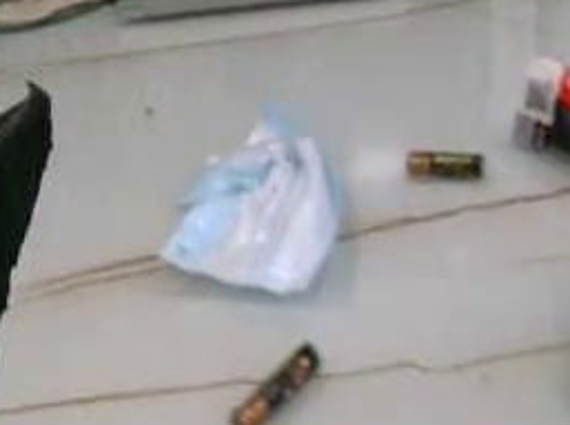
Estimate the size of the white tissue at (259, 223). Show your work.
Actual span ~ 9.0 cm
Edge pixels: (229, 284), (304, 136)
Span in pixels = sqrt((304 - 229)**2 + (284 - 136)**2) = 166 px
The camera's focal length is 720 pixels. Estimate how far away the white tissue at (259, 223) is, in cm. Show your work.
Distance from the camera = focal length * actual span / span in pixels = 720 * 9.0 / 166 = 39.0 cm
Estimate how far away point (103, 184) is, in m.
0.469
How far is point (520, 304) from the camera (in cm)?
30.8
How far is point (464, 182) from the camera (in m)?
0.392
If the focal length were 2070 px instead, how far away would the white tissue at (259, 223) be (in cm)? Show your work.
Distance from the camera = focal length * actual span / span in pixels = 2070 * 9.0 / 166 = 112.2 cm
